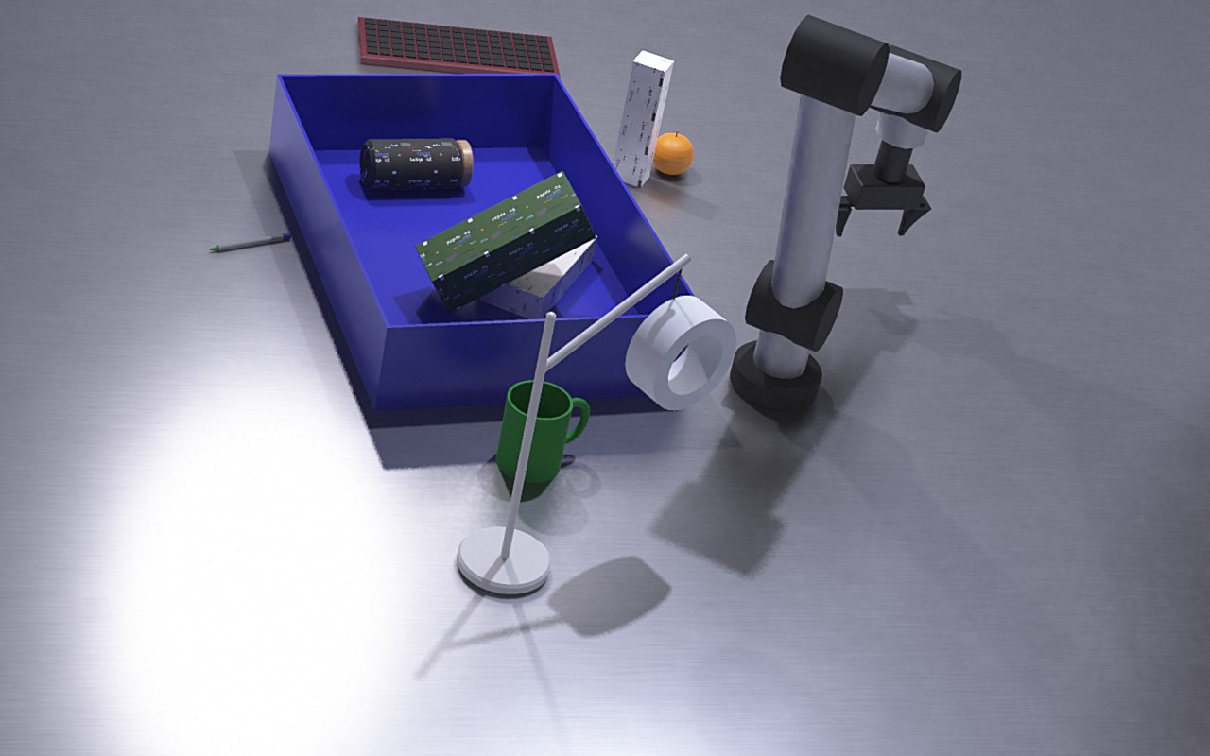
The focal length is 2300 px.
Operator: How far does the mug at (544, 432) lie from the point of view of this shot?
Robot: ~9 ft
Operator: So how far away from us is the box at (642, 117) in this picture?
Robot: ~10 ft
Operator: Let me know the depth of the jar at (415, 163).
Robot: ~10 ft
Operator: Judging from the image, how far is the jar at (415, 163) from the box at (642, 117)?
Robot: ~1 ft
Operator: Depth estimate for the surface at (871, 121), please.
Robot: ~12 ft
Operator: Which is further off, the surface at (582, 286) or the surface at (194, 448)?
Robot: the surface at (582, 286)
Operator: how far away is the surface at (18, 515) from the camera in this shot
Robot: ~8 ft
